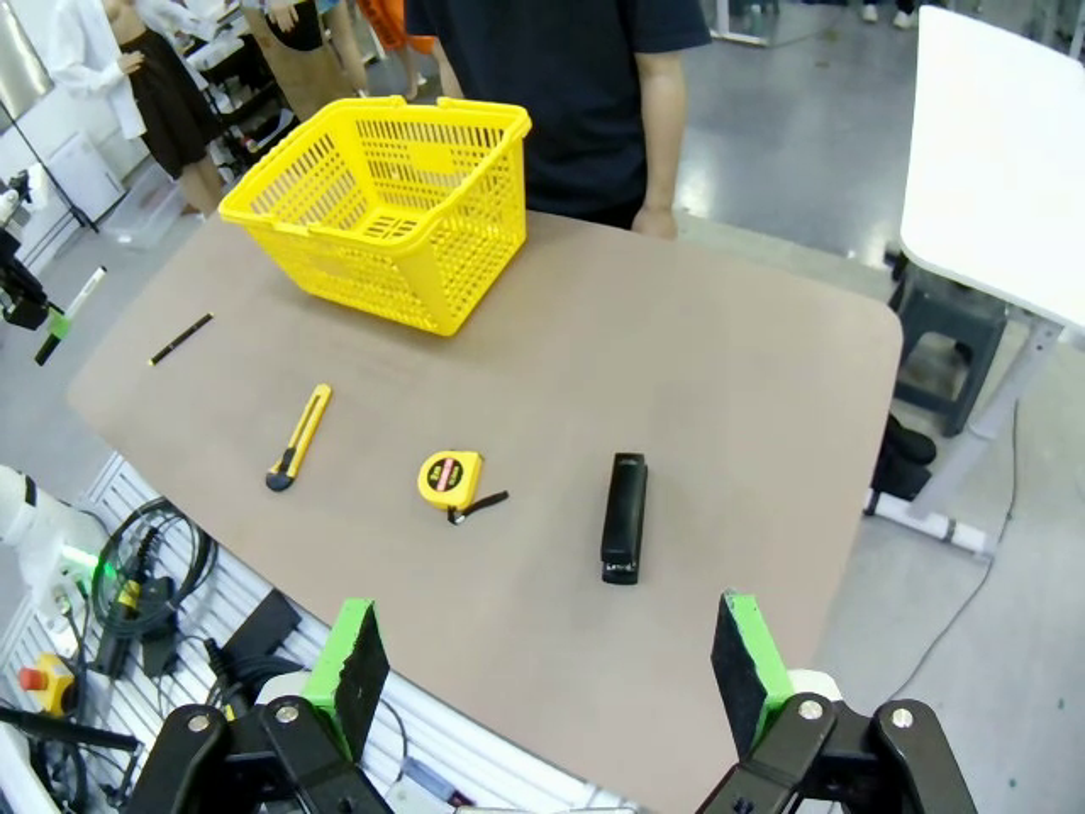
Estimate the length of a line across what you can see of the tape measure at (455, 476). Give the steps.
Physical size ≈ 6.8 cm
Edge pixels: (443, 452), (473, 510)
Apparent size = sqrt((473 - 443)^2 + (510 - 452)^2) = 65 px
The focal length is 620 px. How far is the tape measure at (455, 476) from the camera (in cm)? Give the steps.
Depth = focal length * physical size / apparent size = 620 * 6.8 / 65 = 64.9 cm
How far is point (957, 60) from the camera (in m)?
0.98
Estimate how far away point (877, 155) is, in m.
2.16
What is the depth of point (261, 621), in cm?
72.5
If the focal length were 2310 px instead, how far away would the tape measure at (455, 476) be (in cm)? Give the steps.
Depth = focal length * physical size / apparent size = 2310 * 6.8 / 65 = 241.7 cm
